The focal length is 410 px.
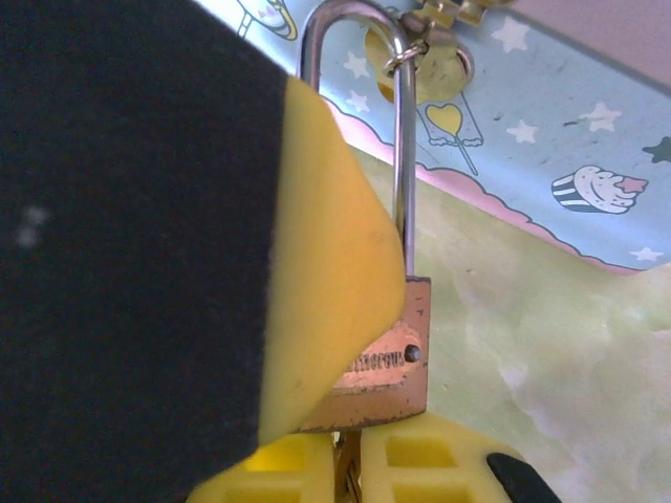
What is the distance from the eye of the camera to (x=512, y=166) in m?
0.101

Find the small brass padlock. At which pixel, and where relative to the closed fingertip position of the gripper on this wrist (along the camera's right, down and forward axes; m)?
(390, 362), offset (0.007, -0.018, -0.024)

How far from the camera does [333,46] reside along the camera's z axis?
3.75 inches

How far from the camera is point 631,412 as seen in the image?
114mm

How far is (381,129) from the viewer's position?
115mm

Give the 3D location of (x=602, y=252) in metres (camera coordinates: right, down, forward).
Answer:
(0.076, 0.000, 0.116)

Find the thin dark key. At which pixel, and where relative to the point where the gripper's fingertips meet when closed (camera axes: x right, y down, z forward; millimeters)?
[348, 461], offset (0, 1, -20)

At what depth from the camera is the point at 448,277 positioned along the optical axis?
122mm

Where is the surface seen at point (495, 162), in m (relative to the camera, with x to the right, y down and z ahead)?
(0.040, -0.023, 0.103)

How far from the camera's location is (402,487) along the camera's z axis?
2.25 inches

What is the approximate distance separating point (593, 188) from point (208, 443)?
96 mm

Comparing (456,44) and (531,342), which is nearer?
(456,44)

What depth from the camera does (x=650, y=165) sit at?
80mm

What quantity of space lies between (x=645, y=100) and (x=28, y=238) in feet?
0.294

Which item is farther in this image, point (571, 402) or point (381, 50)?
point (571, 402)

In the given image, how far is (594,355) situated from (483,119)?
0.078 metres

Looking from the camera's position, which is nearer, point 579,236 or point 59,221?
point 59,221

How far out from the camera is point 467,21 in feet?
0.242

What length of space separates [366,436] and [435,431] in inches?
0.48
